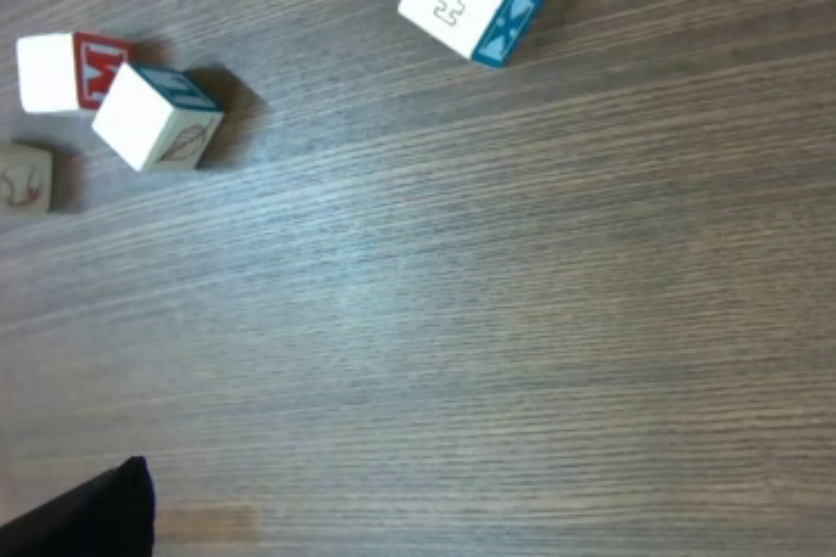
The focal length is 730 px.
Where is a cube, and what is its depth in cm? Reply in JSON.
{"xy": [159, 119], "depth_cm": 27.0}
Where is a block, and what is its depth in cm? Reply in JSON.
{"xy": [472, 3], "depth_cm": 22.6}
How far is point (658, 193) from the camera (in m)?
0.243
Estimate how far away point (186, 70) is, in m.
0.300
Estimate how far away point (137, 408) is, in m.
0.326
